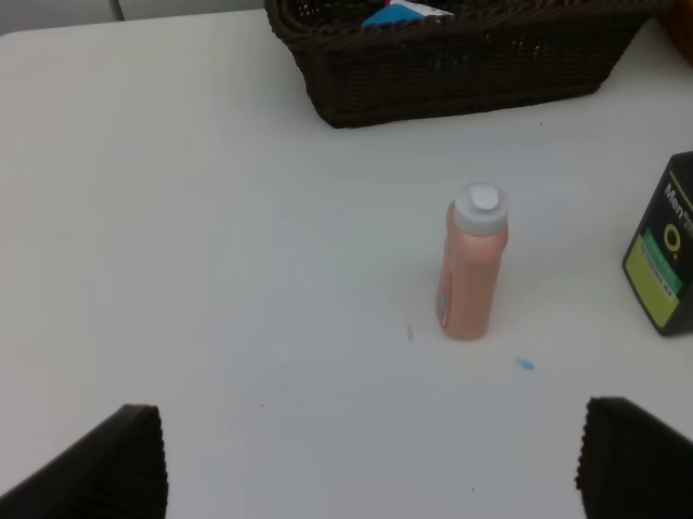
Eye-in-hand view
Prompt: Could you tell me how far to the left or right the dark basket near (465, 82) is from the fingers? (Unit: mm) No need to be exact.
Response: right 87 millimetres

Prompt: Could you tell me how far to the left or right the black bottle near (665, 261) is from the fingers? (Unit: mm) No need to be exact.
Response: right 183 millimetres

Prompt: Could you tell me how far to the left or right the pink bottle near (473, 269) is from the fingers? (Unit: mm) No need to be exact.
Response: right 65 millimetres

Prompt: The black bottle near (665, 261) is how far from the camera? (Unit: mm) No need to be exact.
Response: 391 millimetres

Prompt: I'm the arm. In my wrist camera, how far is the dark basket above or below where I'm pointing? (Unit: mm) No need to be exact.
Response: up 5 millimetres

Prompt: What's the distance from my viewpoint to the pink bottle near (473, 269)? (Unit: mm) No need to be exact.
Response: 362 millimetres

